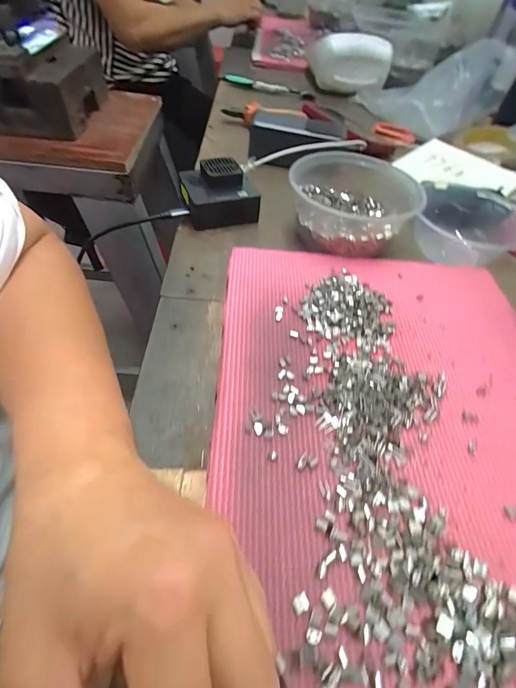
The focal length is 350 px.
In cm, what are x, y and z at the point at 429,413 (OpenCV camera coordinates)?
(12.3, 5.0, 25.1)

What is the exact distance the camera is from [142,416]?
0.800 feet

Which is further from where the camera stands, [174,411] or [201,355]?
[201,355]

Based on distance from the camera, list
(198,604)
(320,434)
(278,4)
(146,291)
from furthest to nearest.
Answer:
(278,4)
(146,291)
(320,434)
(198,604)

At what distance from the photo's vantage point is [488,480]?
0.229m

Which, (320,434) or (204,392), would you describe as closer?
(320,434)

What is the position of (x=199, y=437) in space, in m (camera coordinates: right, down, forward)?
(-0.040, 0.064, 0.242)

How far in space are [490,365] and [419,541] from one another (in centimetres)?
16.2

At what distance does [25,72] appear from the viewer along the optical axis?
1.710ft

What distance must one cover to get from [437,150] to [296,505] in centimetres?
57.8

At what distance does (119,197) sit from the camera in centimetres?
59.1

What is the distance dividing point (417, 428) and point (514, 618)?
106mm

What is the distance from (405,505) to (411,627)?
0.058m

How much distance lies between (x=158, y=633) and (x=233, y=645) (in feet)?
0.082

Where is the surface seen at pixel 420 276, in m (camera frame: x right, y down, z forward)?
(0.162, -0.068, 0.351)

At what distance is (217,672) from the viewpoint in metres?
0.104

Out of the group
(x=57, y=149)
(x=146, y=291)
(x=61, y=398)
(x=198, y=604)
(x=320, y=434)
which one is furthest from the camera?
(x=146, y=291)

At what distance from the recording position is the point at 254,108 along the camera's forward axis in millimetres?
571

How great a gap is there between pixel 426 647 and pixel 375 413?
123 millimetres

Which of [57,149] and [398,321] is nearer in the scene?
[398,321]

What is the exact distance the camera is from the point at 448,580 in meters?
0.188

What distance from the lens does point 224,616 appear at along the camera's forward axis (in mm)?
111

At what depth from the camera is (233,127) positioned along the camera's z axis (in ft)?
1.938
